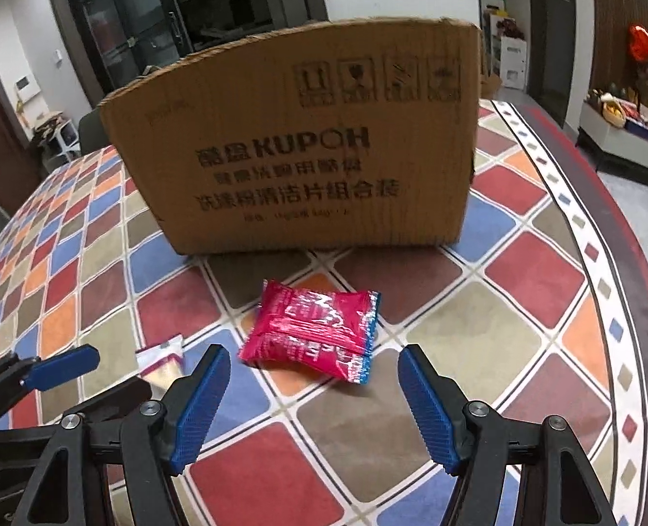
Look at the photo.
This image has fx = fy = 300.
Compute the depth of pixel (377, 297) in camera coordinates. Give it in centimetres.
Around 17.3 cm.
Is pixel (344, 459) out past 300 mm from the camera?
no
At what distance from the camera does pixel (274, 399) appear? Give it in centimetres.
Somewhere near 15.5 cm.
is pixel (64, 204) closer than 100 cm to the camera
yes
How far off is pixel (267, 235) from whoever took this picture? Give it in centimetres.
Pixel (267, 235) sits about 20.9 cm away.
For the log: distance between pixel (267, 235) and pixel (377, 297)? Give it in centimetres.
Around 8.9 cm.
